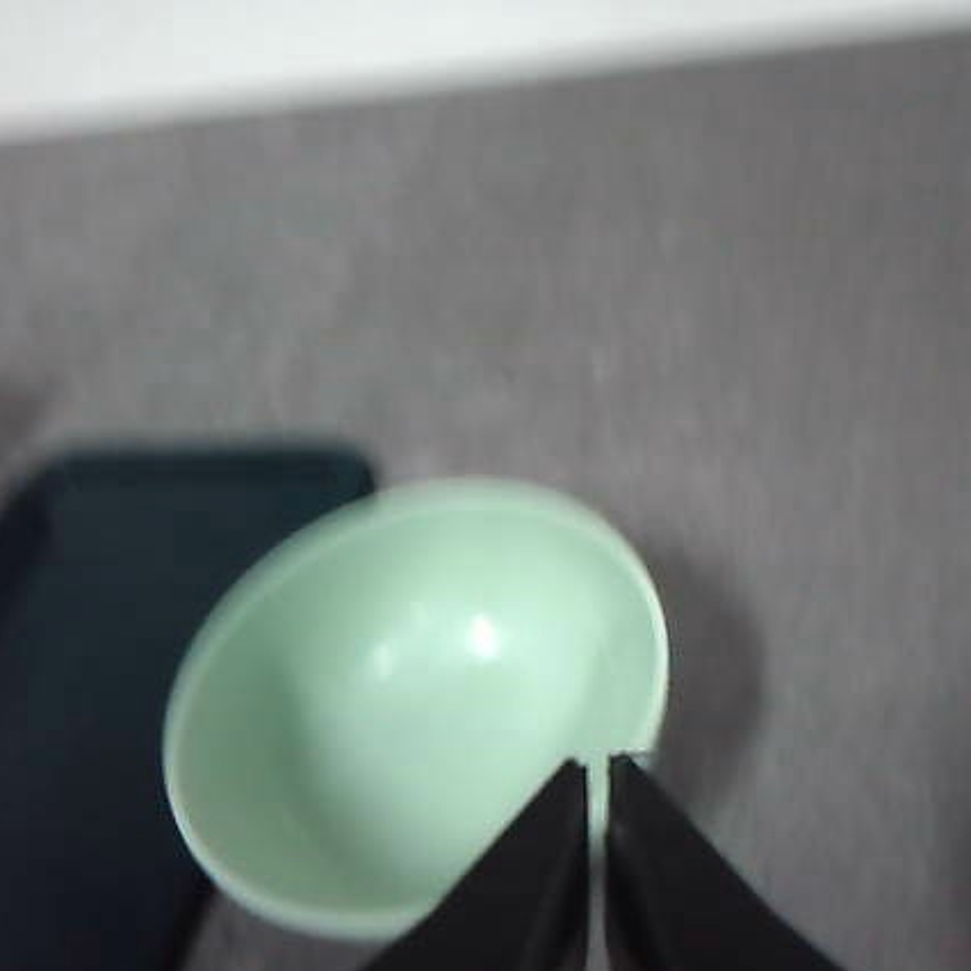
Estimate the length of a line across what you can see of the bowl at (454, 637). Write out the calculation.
Actual span ≈ 13.4 cm
Edge pixels: (176, 816), (650, 582)
Span in pixels = √((650 − 176)² + (816 − 582)²) = 529 px
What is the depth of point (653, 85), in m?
0.570
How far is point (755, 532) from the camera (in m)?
0.354
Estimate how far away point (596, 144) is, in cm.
54.0
